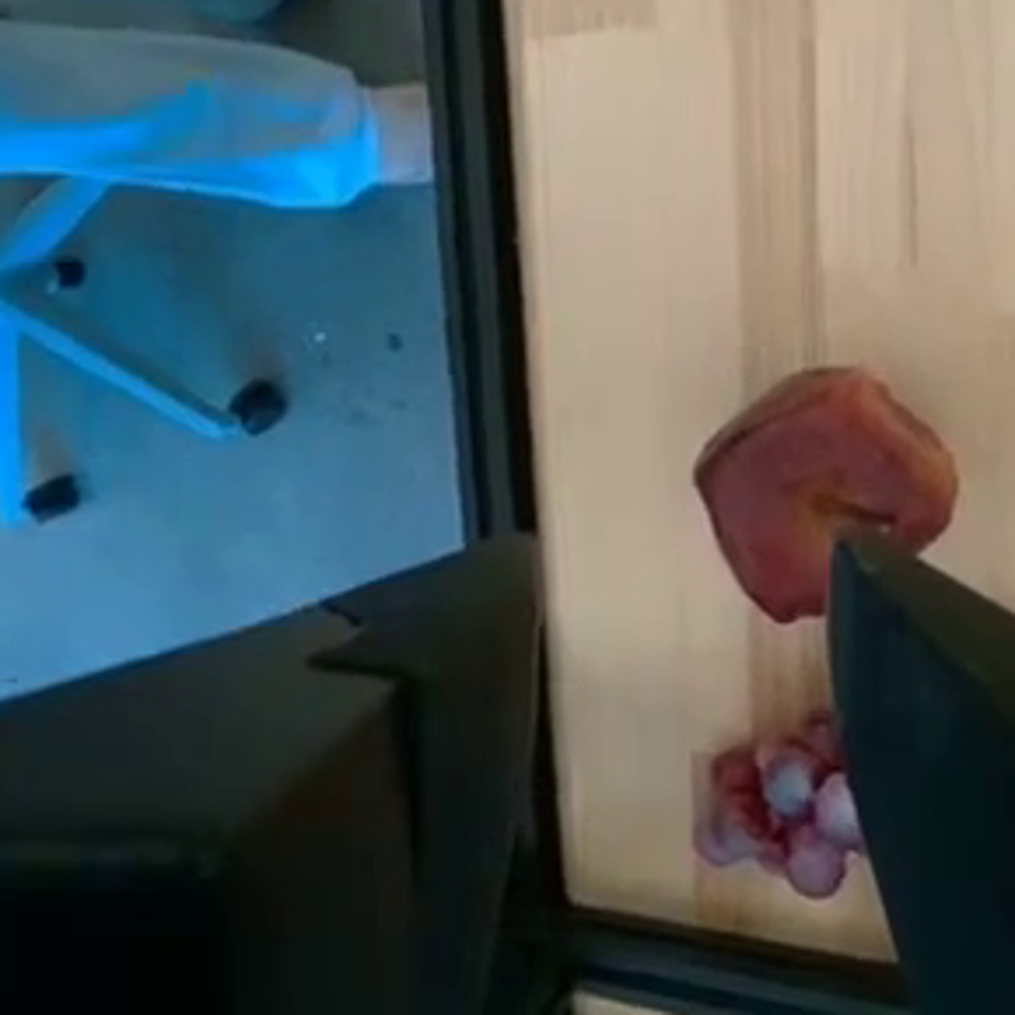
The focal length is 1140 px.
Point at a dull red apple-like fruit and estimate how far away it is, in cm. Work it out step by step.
Pixel: (824, 463)
Edge pixels: (721, 550), (918, 421)
Size in the image = √((918 − 721)² + (550 − 421)²) = 235 px
Real size ≈ 5.7 cm
Depth = focal length × real size / size in the image = 1140 × 5.7 / 235 = 27.7 cm
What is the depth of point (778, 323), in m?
0.337
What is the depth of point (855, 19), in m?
0.314
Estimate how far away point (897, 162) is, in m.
0.315
